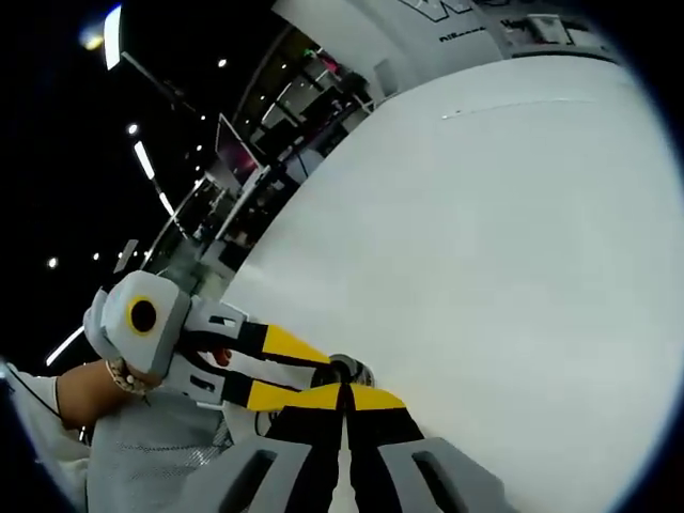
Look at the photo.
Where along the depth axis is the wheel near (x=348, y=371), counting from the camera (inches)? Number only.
5.4
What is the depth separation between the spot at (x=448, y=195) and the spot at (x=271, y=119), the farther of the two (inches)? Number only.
122.6
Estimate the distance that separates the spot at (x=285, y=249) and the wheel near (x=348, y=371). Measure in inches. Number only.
11.9
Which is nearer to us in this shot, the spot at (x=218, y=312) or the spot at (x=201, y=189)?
spot at (x=218, y=312)
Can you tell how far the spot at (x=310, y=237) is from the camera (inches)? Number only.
13.9
